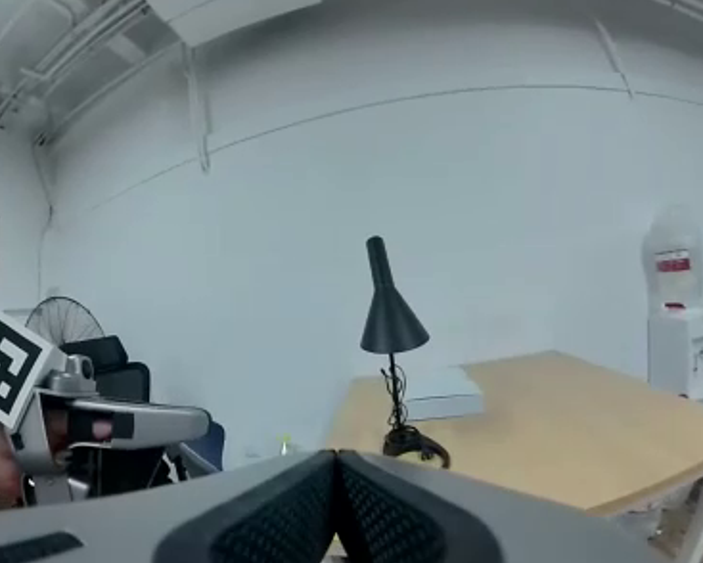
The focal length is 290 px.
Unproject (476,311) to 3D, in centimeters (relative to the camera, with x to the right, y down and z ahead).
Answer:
(58.6, 13.3, 129.5)

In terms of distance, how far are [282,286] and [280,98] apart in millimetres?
1104

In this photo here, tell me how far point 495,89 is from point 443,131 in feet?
1.343

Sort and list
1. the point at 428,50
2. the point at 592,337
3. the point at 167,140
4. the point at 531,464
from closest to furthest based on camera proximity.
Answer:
the point at 531,464
the point at 592,337
the point at 428,50
the point at 167,140

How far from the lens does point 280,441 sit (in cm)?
142.1

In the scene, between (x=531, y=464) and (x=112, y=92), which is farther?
(x=112, y=92)

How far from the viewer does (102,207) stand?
5.668 feet

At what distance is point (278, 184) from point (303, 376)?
1019 mm

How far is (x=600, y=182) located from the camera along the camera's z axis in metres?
1.214

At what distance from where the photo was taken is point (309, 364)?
141.5 cm

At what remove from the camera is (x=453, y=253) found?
1.329 meters

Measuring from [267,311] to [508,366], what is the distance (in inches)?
46.75

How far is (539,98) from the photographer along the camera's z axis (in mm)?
1288

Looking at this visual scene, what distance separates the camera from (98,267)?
5.604 feet

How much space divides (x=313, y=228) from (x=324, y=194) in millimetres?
186

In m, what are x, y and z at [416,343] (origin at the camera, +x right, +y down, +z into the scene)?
(0.122, 0.115, 0.523)

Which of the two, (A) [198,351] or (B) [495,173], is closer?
(B) [495,173]

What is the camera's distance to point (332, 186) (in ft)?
4.736

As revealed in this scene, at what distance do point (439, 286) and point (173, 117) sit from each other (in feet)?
6.532

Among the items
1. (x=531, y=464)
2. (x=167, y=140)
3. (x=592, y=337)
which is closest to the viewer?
(x=531, y=464)

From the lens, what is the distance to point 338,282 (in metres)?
1.414

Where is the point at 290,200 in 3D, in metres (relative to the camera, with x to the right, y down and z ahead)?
(-0.317, -0.429, 1.477)

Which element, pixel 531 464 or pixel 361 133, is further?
pixel 361 133
